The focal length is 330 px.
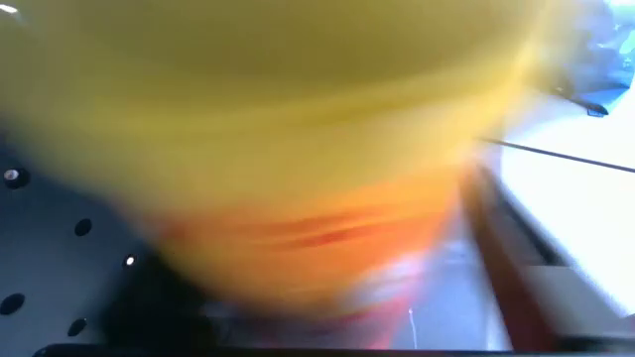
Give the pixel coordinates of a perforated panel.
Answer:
[40,228]

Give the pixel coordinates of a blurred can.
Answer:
(298, 129)

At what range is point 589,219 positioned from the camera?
253 mm
